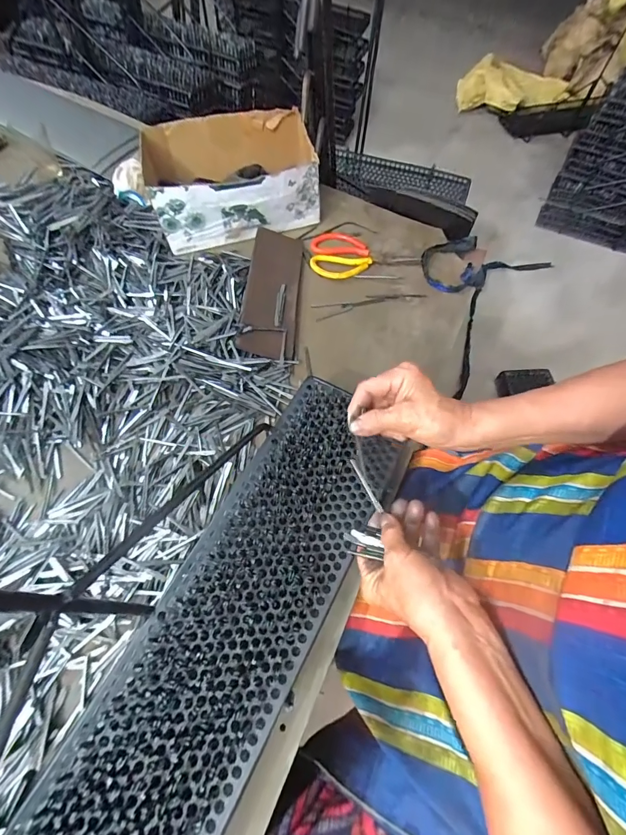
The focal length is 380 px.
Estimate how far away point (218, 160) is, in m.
0.627
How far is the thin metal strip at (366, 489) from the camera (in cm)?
38.6
